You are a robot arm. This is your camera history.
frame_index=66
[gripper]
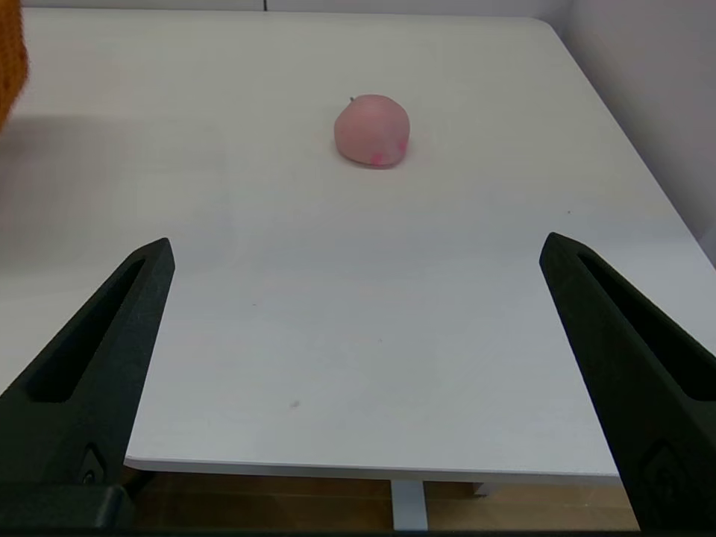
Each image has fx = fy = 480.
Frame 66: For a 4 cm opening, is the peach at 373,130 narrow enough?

No.

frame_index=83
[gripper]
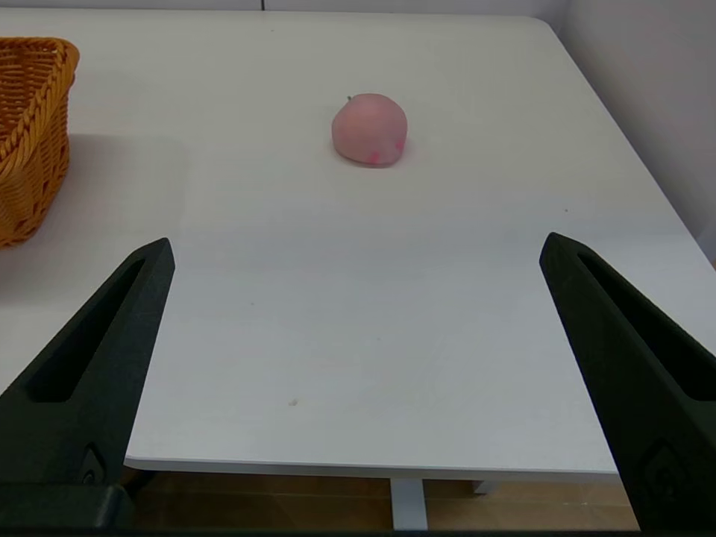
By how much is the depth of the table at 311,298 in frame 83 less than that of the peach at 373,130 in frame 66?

8.0 cm.

